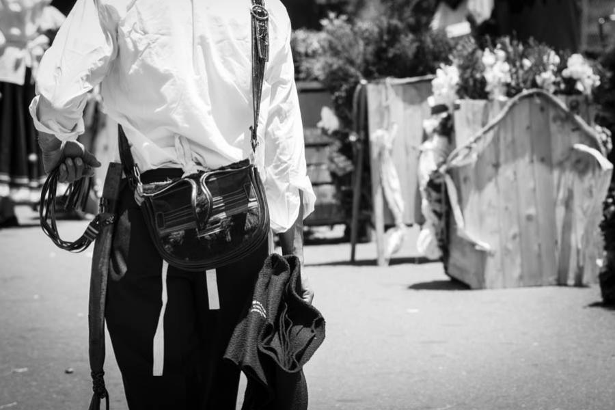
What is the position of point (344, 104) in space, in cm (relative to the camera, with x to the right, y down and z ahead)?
(34, -93, 1731)

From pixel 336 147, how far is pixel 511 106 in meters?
4.26

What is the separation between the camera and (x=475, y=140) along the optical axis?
514 inches

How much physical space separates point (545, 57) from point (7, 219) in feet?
44.2

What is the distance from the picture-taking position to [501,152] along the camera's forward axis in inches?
522

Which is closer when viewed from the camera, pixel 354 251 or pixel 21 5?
pixel 354 251

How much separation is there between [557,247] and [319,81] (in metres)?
5.89

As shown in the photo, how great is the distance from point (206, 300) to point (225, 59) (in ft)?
2.29

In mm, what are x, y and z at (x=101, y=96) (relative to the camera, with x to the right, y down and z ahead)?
(-603, -317, 5459)

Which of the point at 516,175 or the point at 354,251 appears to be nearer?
the point at 516,175

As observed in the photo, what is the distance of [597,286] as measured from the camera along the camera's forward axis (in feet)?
44.0

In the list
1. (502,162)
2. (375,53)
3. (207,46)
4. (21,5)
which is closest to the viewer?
(207,46)

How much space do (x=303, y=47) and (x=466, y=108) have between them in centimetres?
711

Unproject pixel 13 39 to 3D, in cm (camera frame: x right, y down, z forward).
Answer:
(-329, -185, 2083)

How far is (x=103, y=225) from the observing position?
5.36 meters

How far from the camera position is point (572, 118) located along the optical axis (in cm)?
1317

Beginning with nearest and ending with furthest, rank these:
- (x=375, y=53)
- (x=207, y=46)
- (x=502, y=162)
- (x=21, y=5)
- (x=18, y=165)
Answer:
1. (x=207, y=46)
2. (x=502, y=162)
3. (x=375, y=53)
4. (x=21, y=5)
5. (x=18, y=165)

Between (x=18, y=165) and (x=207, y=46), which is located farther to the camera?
(x=18, y=165)

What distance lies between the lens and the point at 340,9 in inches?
1452

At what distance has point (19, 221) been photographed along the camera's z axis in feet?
92.2

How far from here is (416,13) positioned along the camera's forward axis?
72.6 feet

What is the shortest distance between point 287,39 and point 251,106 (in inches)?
13.7

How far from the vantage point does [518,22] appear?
23.9 m
